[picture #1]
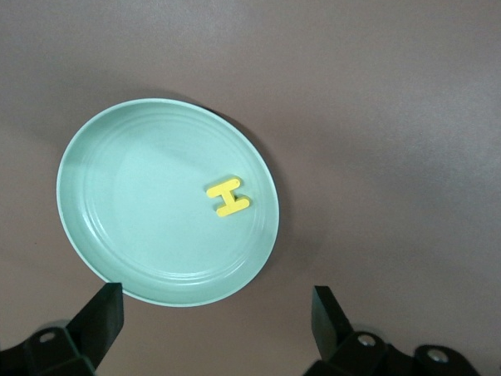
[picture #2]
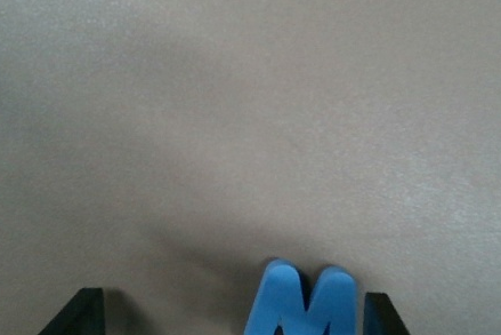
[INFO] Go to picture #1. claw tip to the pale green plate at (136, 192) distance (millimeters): 172
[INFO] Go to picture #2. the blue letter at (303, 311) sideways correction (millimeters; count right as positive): +24
